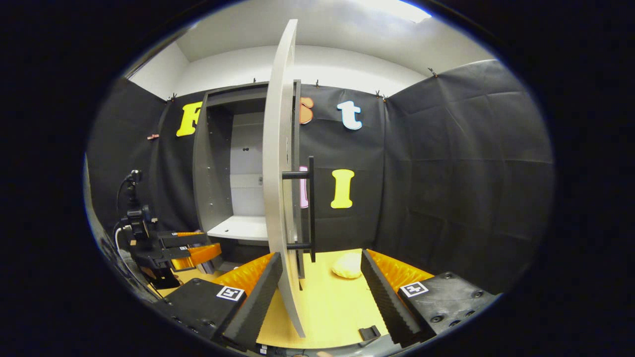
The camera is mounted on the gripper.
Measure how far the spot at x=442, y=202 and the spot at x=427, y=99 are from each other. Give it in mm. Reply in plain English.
The estimated distance from the spot at x=427, y=99 to the spot at x=442, y=202 is 622 millimetres.
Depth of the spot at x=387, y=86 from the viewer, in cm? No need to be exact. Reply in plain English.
From the viewpoint of this photo, the spot at x=387, y=86 is 104 centimetres away.
